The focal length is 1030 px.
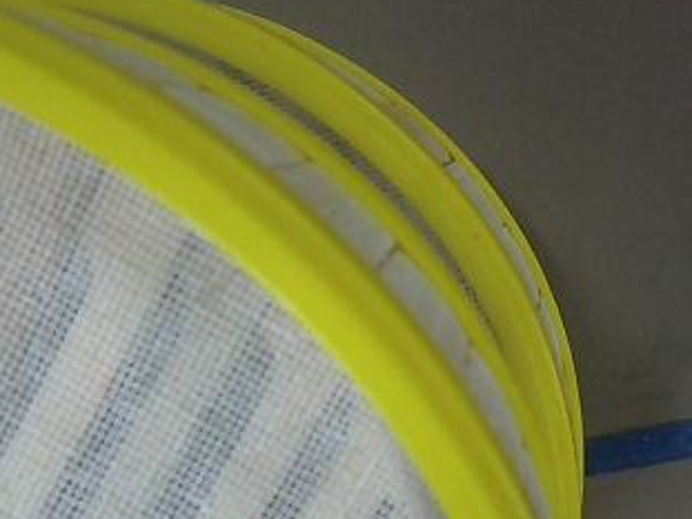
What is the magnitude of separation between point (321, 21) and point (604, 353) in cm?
10.3

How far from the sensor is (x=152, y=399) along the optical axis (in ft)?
0.508

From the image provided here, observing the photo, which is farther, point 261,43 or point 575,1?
point 575,1

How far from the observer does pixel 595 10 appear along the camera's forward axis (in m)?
0.237

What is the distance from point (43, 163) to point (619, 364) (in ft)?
0.492

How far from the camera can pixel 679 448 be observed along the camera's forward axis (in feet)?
0.803

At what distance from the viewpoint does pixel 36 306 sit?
0.508 ft

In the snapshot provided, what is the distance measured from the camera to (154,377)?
15.4 centimetres

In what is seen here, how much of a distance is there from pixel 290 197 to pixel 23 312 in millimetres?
60

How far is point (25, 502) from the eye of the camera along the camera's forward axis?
6.35 inches

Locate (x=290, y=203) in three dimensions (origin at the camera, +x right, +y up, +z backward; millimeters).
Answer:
(-6, 6, -112)

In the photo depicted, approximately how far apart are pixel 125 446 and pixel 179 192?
6.0 centimetres

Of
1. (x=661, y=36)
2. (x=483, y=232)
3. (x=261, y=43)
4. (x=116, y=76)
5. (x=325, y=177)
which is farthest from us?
(x=661, y=36)

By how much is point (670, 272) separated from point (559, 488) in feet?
0.279

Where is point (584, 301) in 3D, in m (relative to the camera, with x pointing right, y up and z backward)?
(0.057, -0.010, -0.244)

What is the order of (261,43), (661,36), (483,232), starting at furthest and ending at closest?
(661,36) > (483,232) > (261,43)

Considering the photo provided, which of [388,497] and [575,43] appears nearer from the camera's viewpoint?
[388,497]

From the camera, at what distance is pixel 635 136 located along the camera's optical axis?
238mm

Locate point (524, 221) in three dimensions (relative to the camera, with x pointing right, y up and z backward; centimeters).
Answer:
(4.2, 0.9, -24.5)

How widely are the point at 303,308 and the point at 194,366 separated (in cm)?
4.5

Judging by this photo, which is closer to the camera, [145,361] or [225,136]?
[225,136]

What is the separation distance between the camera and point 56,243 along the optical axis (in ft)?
0.497

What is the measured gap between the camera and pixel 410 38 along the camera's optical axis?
24.5cm
